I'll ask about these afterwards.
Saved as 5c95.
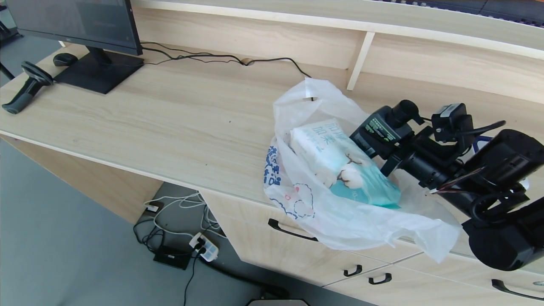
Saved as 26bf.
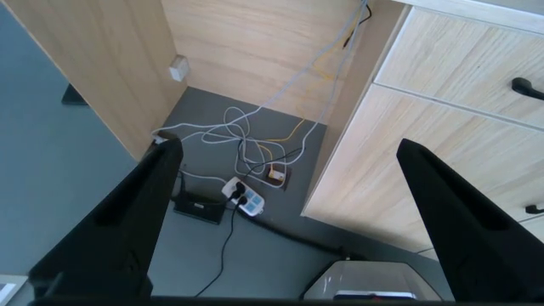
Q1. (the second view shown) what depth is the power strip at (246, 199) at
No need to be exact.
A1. approximately 107 centimetres

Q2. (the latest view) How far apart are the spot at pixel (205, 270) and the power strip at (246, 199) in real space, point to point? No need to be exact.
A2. approximately 28 centimetres

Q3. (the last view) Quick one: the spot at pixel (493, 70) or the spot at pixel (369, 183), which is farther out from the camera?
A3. the spot at pixel (369, 183)

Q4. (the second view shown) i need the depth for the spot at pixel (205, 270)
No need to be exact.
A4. approximately 97 centimetres

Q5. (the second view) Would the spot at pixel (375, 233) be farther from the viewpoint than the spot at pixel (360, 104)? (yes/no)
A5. yes

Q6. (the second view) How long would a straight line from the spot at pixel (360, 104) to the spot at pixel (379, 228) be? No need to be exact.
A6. approximately 58 centimetres

